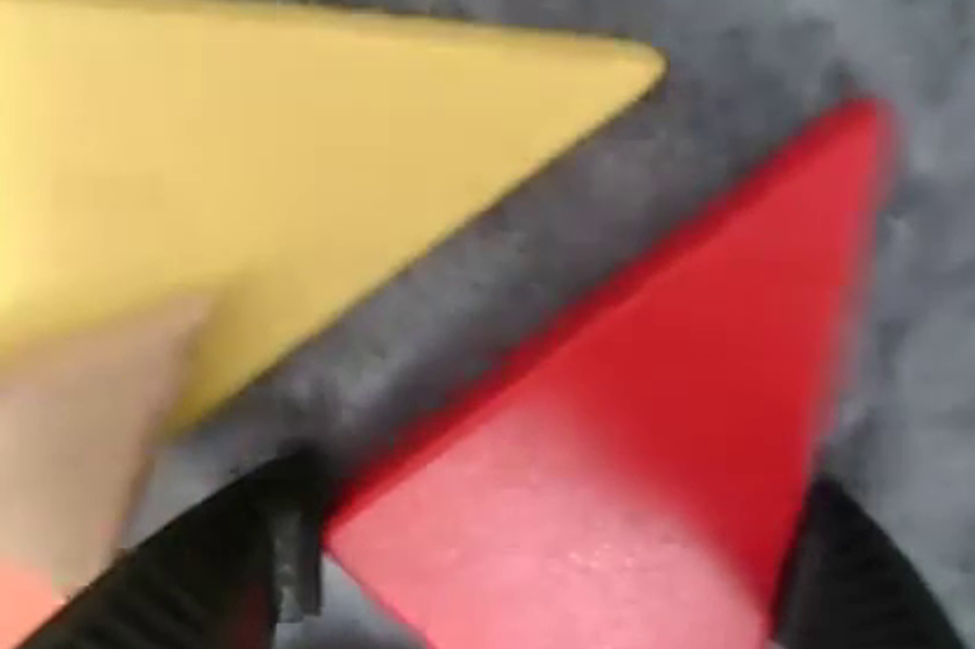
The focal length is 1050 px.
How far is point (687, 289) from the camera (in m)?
0.097
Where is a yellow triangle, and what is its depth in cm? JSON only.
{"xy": [111, 139], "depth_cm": 9.6}
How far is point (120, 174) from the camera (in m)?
0.097
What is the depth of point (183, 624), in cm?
9.5
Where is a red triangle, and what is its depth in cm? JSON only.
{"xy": [624, 490], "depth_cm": 10.7}
